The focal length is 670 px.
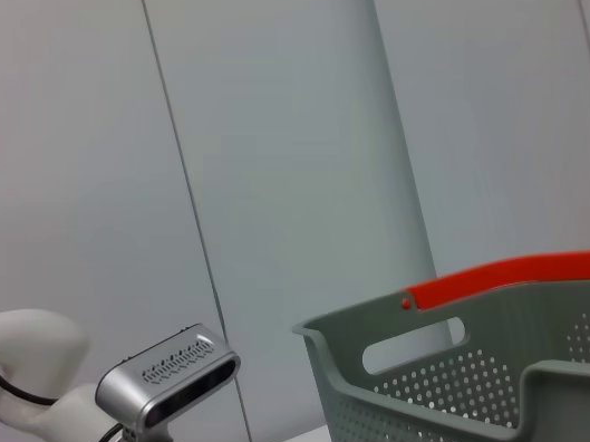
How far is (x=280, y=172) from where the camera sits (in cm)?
93.2

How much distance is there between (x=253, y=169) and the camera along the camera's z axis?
918 millimetres

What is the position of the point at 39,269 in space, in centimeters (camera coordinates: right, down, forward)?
(-30.3, 5.8, 81.0)

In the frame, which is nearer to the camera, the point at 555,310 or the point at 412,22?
the point at 555,310

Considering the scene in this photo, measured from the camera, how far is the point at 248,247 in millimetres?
907

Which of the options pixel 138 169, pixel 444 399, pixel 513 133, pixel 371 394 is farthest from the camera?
pixel 138 169

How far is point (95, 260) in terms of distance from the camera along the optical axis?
32.81 inches

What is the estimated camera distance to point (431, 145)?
0.907 m

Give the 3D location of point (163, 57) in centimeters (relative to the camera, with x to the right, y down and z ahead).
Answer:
(-17.1, -21.3, 88.6)

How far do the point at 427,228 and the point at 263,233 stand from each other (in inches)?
9.43

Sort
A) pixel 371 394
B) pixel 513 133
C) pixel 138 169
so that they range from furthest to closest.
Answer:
pixel 138 169 → pixel 513 133 → pixel 371 394

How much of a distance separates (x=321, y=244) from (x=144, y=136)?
28.2 centimetres

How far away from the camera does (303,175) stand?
0.945m

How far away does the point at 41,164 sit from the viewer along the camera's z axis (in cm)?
81.9

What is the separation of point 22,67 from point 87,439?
1.665ft

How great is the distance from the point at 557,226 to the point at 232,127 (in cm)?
43.4

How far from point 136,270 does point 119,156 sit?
145 mm

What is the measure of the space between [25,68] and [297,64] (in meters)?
0.355

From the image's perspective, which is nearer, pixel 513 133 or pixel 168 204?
pixel 513 133

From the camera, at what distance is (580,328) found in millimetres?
606

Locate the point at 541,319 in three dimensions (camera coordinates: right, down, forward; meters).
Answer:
(0.232, 0.093, 0.636)

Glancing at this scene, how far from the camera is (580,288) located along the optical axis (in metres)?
0.603

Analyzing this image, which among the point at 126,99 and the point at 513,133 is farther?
the point at 126,99
